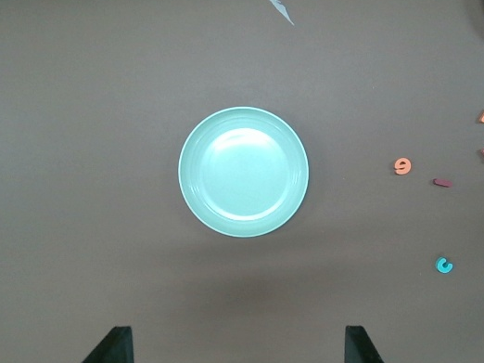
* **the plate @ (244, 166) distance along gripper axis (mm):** 407
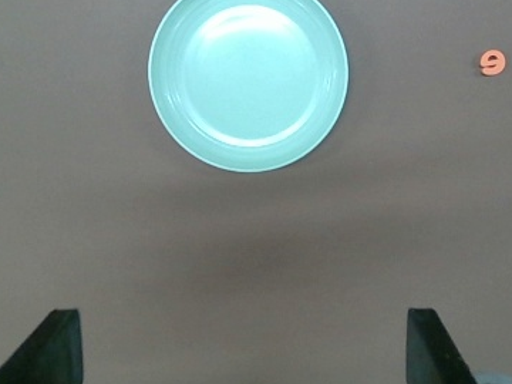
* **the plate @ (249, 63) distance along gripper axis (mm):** 406
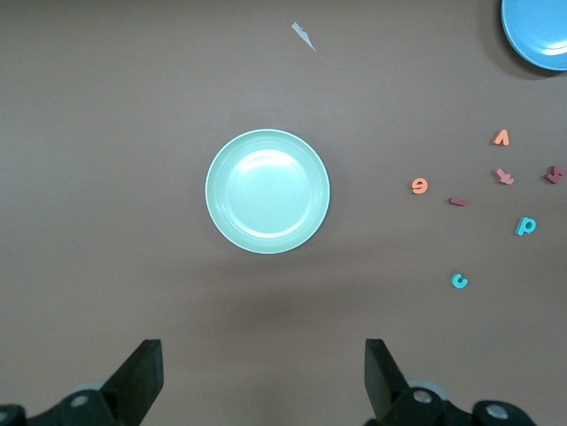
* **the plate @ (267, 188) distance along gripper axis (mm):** 407
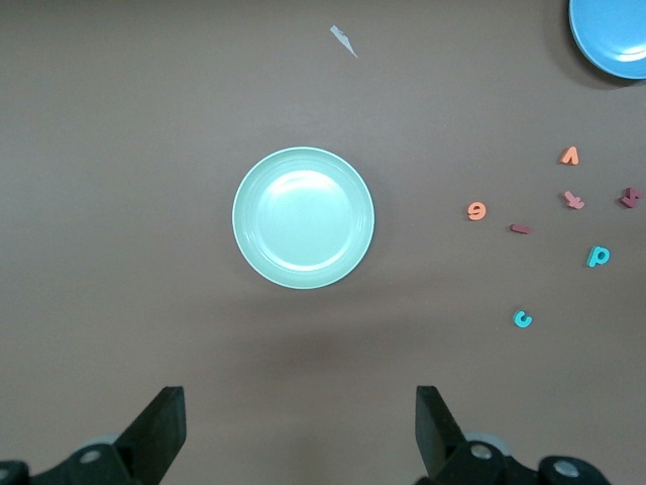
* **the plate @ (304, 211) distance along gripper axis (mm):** 406
